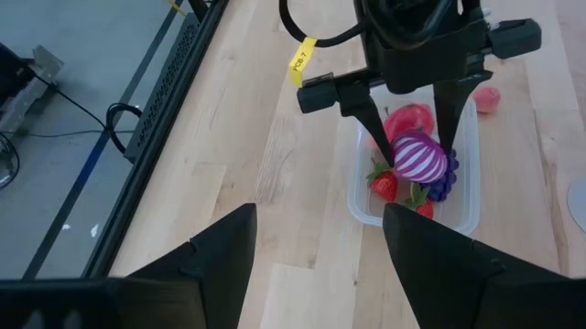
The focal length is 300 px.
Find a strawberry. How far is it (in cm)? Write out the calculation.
Pixel: (383, 183)
Endpoints: (367, 177), (397, 184)
Size in pixels = √((397 − 367)² + (184 − 177)²) = 31 px
Real size ≈ 3.3 cm
Depth = focal length × real size ÷ size in pixels = 300 × 3.3 ÷ 31 = 31.9 cm
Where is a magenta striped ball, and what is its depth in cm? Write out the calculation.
Pixel: (419, 155)
Endpoints: (417, 131), (423, 182)
Size in pixels = √((423 − 417)² + (182 − 131)²) = 51 px
Real size ≈ 4.7 cm
Depth = focal length × real size ÷ size in pixels = 300 × 4.7 ÷ 51 = 27.6 cm
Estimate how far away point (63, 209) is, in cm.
148.2
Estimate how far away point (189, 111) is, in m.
0.465
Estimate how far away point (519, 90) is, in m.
0.377
